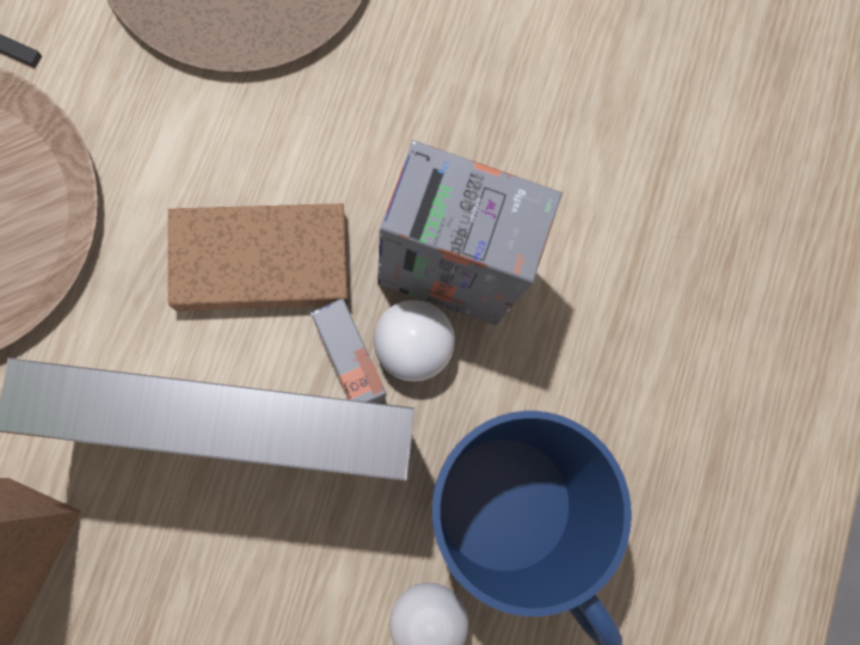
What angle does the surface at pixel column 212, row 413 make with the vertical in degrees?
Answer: 90°.
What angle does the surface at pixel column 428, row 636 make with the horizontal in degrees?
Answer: 8°.
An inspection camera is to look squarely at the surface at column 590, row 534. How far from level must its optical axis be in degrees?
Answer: 5°.
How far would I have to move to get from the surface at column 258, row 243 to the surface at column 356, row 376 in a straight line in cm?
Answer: 9.3 cm.
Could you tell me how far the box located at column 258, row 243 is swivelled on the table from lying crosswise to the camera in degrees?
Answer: 3°.
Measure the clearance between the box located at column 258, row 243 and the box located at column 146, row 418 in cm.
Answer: 4.4 cm.
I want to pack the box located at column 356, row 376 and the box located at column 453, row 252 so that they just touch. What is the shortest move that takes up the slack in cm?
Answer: 2.4 cm.
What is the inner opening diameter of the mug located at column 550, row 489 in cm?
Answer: 8.3 cm.
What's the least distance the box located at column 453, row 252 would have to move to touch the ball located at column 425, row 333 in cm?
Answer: 0.5 cm.
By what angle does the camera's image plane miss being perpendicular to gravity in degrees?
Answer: 11°.
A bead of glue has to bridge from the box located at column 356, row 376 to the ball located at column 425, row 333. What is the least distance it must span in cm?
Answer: 0.4 cm.
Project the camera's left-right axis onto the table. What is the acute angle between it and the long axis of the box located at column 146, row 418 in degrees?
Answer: 7°.
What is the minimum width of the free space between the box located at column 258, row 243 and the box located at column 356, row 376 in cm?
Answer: 0.4 cm.
